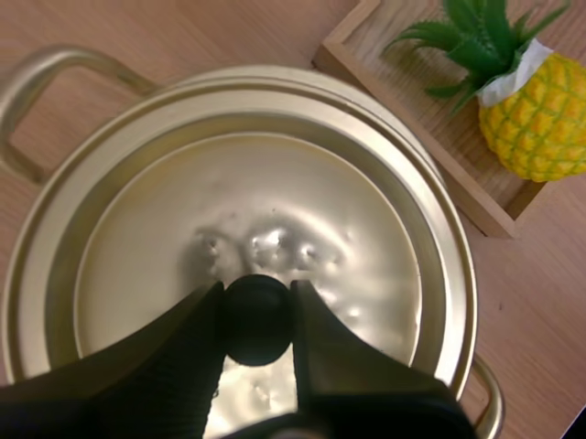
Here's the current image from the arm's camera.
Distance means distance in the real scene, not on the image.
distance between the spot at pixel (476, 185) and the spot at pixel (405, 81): 74 mm.
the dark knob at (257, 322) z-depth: 120 mm.
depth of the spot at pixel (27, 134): 186 mm.
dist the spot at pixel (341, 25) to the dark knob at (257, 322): 159 mm.
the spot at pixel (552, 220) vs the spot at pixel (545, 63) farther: The spot at pixel (552, 220).
